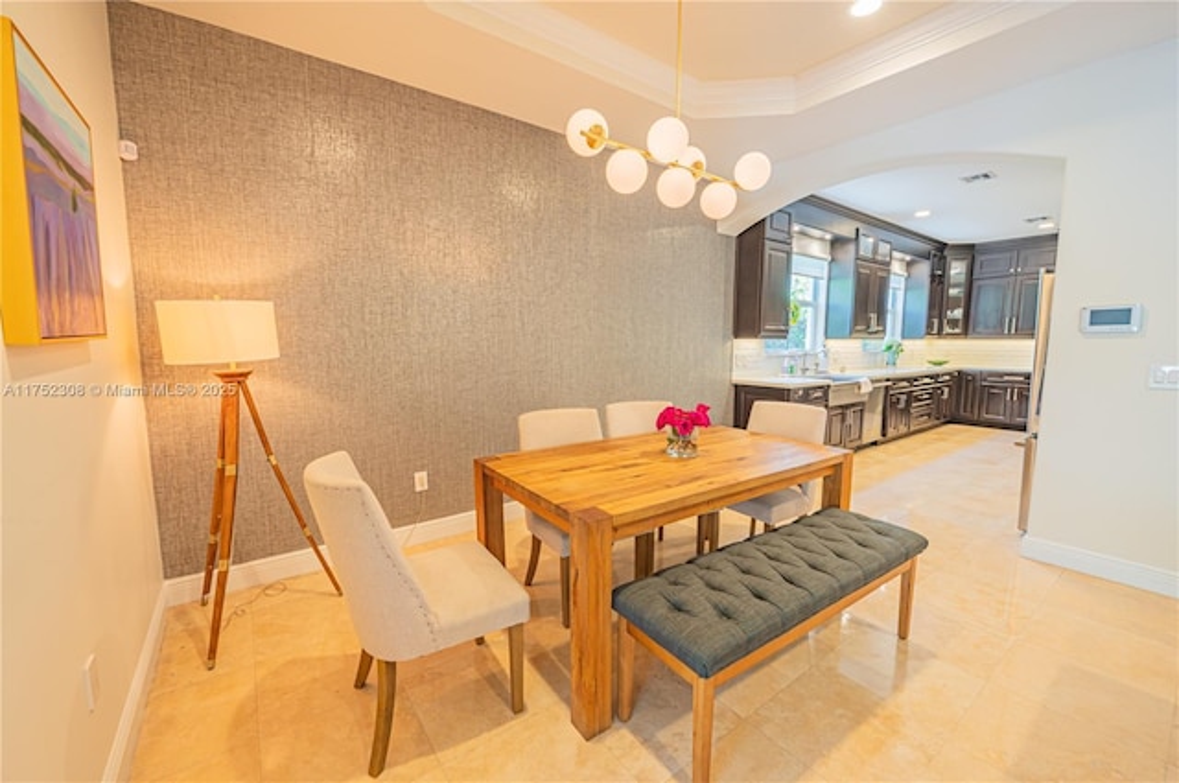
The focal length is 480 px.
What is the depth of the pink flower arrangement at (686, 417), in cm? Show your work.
Opposite edges: (655, 423), (711, 420)
Actual span: about 24.9 cm
Span in pixels = sqrt((711 - 655)^2 + (423 - 420)^2) = 56 px
Depth = focal length * actual span / span in pixels = 480 * 24.9 / 56 = 213.4 cm
